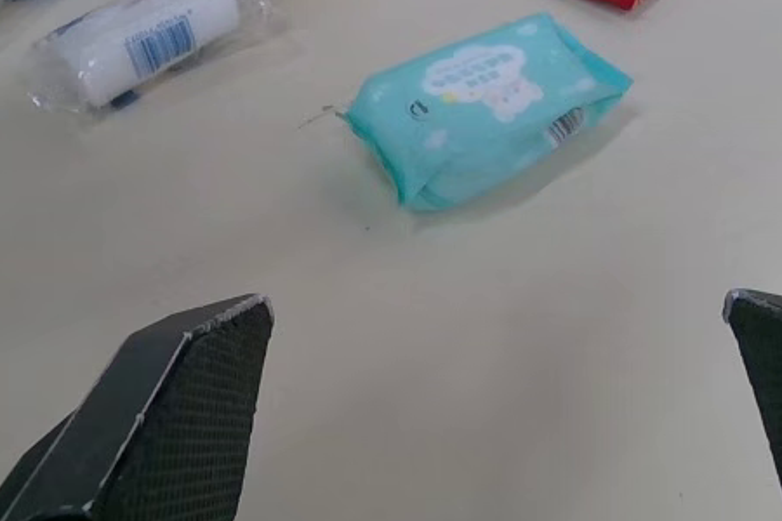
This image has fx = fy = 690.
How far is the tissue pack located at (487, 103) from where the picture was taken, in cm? about 21.1cm
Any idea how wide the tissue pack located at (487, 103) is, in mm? about 48mm
